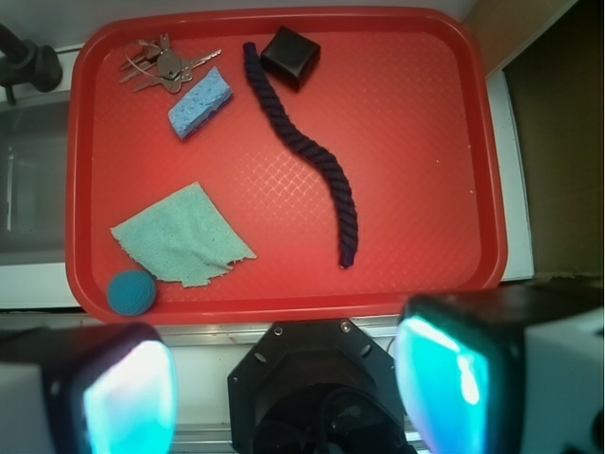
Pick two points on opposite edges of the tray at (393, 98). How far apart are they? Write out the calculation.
Actual span ≈ 41.1 cm
Edge pixels: (68, 175), (494, 153)
Span in the image = √((494 − 68)² + (175 − 153)²) = 427 px
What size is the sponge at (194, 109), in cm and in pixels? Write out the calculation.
Actual span ≈ 6.8 cm
Edge pixels: (175, 129), (224, 80)
Span in the image = √((224 − 175)² + (129 − 80)²) = 69 px
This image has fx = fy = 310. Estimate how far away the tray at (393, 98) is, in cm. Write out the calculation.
Distance from the camera = focal length × actual span ÷ span in the image = 310 × 41.1 ÷ 427 = 29.8 cm
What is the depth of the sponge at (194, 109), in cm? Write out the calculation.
Distance from the camera = focal length × actual span ÷ span in the image = 310 × 6.8 ÷ 69 = 30.6 cm
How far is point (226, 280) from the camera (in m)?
0.293
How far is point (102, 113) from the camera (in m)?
0.306
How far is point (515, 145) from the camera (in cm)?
31.1
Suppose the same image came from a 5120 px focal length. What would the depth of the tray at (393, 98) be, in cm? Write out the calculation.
Distance from the camera = focal length × actual span ÷ span in the image = 5120 × 41.1 ÷ 427 = 492.8 cm
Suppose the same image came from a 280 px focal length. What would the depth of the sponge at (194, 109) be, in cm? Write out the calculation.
Distance from the camera = focal length × actual span ÷ span in the image = 280 × 6.8 ÷ 69 = 27.6 cm
